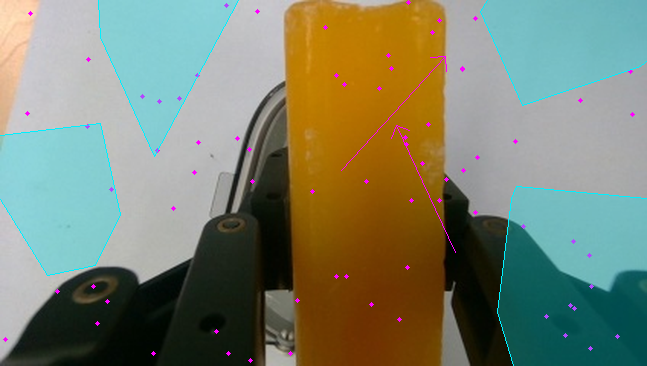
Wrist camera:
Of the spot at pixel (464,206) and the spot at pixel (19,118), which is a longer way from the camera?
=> The spot at pixel (19,118).
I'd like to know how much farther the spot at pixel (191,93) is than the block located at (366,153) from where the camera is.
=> Roughly 0.132 meters.
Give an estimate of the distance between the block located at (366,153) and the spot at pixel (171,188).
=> Roughly 0.167 meters.
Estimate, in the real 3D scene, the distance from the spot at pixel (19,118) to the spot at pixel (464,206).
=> Roughly 0.262 meters.
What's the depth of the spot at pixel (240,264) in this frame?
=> Roughly 0.064 meters.
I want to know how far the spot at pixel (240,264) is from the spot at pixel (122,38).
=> Roughly 0.208 meters.
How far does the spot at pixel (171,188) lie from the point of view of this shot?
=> Roughly 0.202 meters.
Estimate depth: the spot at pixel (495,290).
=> Roughly 0.062 meters.
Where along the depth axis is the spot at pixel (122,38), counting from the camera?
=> Roughly 0.206 meters.
